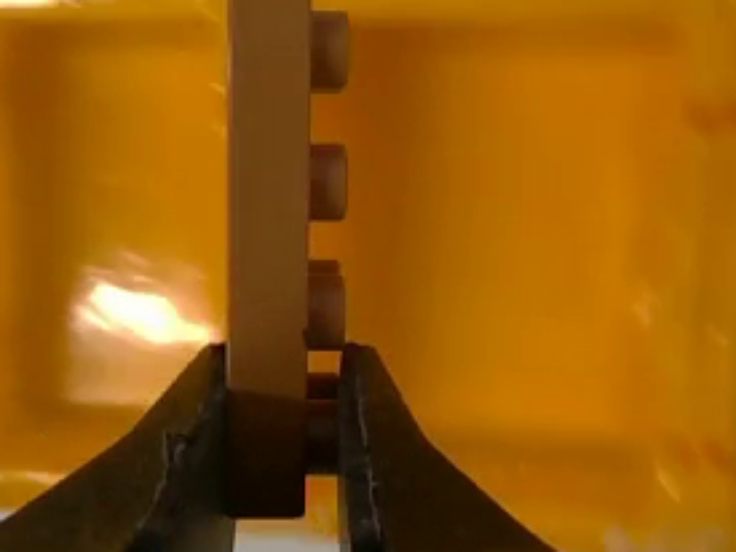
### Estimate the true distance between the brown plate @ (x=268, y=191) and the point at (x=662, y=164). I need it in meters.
0.190

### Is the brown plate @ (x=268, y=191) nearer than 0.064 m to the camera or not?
nope

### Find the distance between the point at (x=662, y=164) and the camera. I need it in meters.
0.290

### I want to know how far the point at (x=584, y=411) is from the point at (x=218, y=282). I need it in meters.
0.133

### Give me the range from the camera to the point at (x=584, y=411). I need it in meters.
0.359

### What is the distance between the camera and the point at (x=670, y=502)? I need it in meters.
0.284

